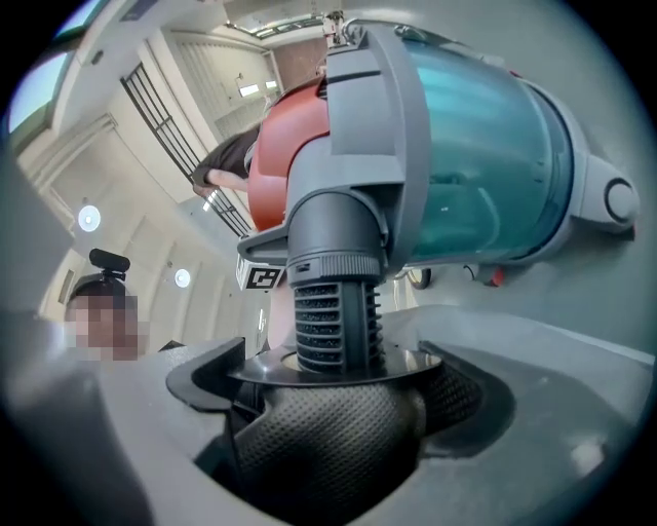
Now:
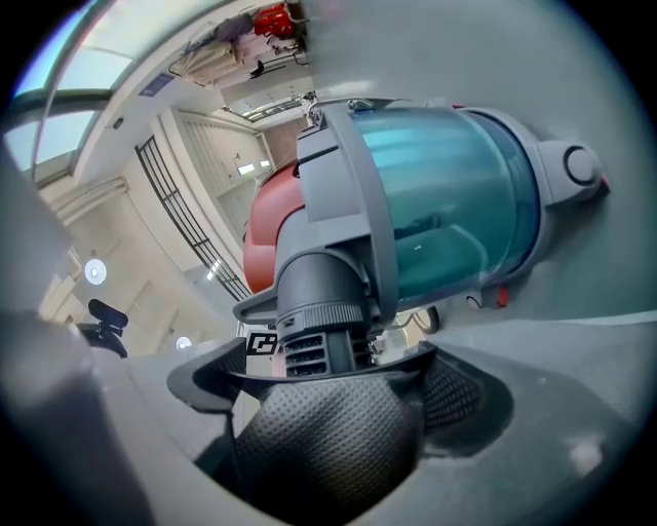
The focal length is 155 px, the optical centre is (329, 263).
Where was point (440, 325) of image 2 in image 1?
[431, 283]
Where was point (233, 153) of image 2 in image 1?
[235, 73]
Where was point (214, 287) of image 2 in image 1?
[210, 218]
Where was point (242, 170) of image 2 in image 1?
[245, 91]
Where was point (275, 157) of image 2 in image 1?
[284, 79]
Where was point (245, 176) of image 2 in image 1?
[248, 97]
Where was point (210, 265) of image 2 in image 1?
[207, 195]
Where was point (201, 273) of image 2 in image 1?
[197, 204]
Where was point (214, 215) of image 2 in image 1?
[210, 141]
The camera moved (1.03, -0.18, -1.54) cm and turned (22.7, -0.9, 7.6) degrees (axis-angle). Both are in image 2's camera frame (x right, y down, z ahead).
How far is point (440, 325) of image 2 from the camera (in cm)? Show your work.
Match in image 1: (431, 283)
Lens distortion: too large to triangulate
Depth ≈ 54.4 cm
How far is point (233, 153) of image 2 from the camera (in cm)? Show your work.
Match in image 1: (235, 73)
Lens distortion: too large to triangulate
Depth ≈ 370.5 cm
